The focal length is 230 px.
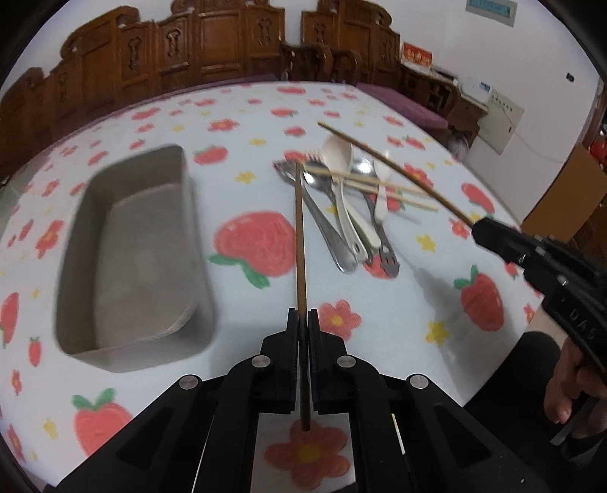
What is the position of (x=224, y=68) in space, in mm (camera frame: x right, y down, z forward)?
(-406, -979, 857)

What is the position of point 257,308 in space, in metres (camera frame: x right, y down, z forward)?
(-0.035, 0.039, 0.173)

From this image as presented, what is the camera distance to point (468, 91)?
1.05 m

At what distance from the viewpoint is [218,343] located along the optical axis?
0.504 feet

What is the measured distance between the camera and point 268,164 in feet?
0.92

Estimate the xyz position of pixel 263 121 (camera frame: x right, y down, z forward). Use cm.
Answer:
(-7.2, -24.4, 36.1)

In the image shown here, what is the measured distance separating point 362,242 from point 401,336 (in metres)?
0.10

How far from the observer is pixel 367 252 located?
0.698ft

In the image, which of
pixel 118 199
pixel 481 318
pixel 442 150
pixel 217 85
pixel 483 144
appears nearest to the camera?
pixel 481 318

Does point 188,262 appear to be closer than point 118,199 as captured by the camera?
Yes

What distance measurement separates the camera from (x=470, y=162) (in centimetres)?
136.6

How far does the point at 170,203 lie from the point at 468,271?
345mm

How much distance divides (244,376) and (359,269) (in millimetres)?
154

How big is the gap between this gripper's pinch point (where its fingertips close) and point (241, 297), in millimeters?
67

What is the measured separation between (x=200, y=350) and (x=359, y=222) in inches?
7.24

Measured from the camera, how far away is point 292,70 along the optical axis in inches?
32.65

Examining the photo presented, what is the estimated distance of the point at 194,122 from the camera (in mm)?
349

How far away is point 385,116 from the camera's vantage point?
1.528 feet

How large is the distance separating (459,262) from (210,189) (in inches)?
11.77

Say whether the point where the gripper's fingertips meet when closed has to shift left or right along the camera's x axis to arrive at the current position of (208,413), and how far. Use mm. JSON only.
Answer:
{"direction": "left", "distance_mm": 33}

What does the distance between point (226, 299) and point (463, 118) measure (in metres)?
1.77

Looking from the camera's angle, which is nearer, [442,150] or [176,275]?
[176,275]

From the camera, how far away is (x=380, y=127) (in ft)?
1.35

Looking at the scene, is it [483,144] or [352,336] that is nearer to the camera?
[352,336]

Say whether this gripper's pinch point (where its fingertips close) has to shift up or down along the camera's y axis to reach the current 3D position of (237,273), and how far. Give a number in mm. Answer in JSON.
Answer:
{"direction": "up", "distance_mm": 22}

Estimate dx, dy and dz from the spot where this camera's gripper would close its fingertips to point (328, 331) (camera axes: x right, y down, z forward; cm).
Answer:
(1.9, 2.1, 3.9)

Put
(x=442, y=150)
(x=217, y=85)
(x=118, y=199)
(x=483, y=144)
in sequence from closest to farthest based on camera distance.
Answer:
(x=118, y=199) → (x=442, y=150) → (x=217, y=85) → (x=483, y=144)
